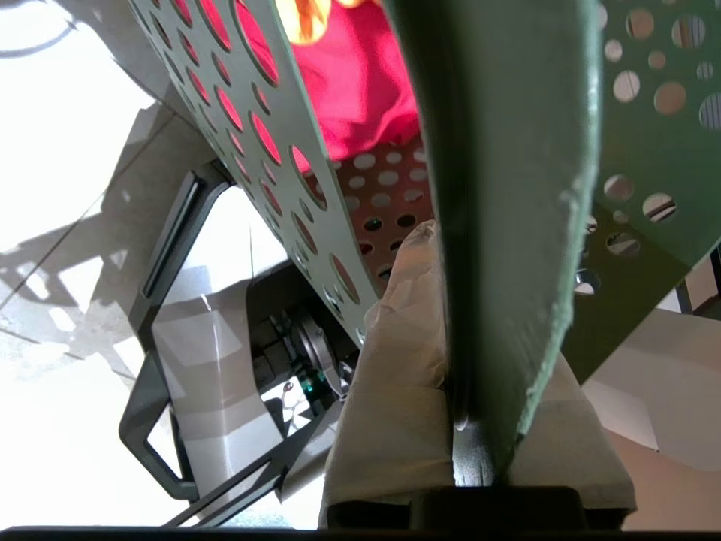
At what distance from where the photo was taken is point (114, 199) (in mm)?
625

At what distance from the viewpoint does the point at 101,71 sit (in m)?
0.567

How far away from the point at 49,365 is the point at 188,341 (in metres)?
0.285

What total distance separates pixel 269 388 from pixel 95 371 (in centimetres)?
28.2

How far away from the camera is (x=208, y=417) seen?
1.747ft

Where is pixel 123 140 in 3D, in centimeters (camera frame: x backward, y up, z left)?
(-60.5, 15.4, 27.9)

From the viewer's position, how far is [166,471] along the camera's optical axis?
569 millimetres

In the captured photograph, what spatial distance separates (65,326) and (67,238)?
0.380 feet

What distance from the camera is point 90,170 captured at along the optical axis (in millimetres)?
601

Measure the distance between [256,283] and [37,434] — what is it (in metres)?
0.417

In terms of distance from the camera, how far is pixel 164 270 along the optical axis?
46.3 cm

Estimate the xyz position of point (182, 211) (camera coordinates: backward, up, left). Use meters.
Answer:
(-0.445, 0.052, 0.156)

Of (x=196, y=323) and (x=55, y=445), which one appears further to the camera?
(x=55, y=445)

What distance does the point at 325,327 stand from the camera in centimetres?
55.9

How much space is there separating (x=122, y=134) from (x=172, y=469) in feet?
1.297

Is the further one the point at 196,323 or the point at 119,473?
the point at 119,473

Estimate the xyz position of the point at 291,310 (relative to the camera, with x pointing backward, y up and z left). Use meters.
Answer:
(-0.532, -0.043, 0.074)

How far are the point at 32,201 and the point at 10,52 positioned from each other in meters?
0.156

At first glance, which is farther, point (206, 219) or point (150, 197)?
point (150, 197)

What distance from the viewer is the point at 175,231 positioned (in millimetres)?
450

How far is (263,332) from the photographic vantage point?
1.726 feet
